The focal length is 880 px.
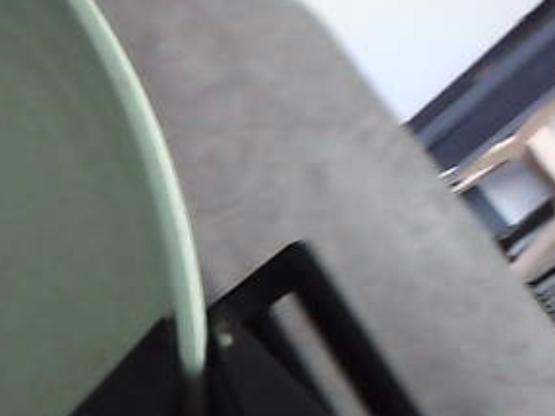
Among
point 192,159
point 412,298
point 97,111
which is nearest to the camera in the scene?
point 97,111

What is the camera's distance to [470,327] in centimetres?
77.2

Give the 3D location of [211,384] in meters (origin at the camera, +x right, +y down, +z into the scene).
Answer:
(-0.008, 0.022, 0.112)

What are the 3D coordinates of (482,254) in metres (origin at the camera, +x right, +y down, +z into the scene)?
(0.204, 0.046, 0.909)

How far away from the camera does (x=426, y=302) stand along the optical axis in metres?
0.741

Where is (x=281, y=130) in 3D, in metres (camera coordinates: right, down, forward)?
(0.003, -0.066, 0.751)

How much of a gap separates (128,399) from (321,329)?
0.354 meters

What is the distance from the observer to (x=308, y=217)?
2.246 feet

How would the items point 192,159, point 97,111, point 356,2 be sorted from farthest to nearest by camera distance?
point 356,2, point 192,159, point 97,111

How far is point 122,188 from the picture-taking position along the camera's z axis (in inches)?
5.78

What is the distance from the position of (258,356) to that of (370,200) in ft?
2.245

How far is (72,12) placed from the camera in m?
0.133

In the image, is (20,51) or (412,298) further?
(412,298)

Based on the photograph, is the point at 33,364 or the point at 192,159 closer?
the point at 33,364

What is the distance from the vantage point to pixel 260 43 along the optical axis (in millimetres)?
852

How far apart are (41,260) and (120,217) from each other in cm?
2.1

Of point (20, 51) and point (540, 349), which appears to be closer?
point (20, 51)

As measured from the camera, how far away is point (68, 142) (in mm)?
152

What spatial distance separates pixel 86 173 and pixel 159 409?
2.48 inches

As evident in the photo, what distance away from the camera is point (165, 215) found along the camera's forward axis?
120 mm

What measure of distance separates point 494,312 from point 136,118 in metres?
0.750

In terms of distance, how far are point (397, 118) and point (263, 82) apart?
256 millimetres

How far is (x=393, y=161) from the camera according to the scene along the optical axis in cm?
90.5
